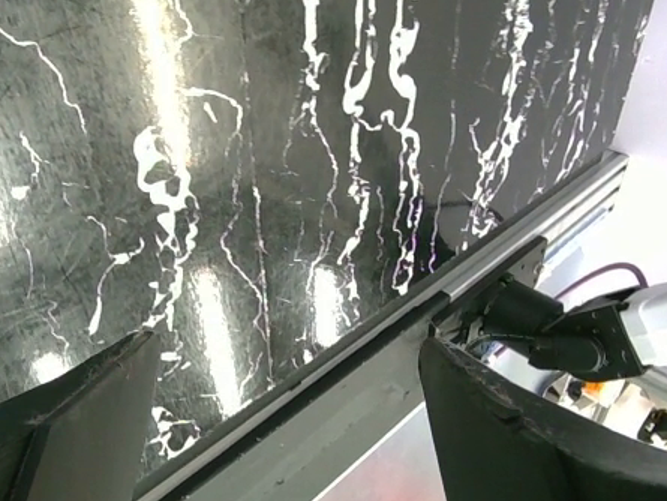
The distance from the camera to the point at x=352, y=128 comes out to 34.5 centimeters.
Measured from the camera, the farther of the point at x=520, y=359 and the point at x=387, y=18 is the point at x=520, y=359.
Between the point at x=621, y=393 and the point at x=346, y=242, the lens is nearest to the point at x=346, y=242.
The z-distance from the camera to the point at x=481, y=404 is 10.2 centimeters.
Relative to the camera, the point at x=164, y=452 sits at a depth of 33.7 centimeters.
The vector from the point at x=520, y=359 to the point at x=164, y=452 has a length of 56.4 centimeters.
